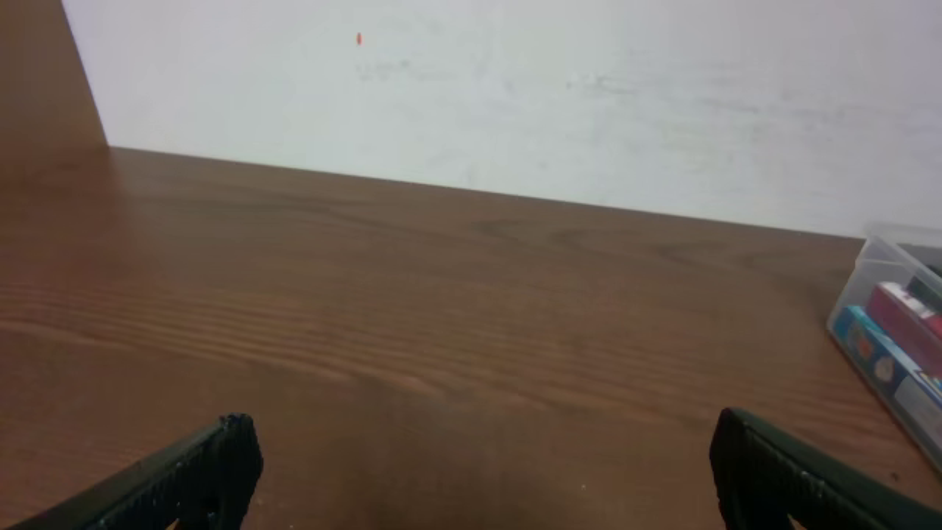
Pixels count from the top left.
[INFO] the box located at (885, 321) distance from fingertips: 42.3 centimetres.
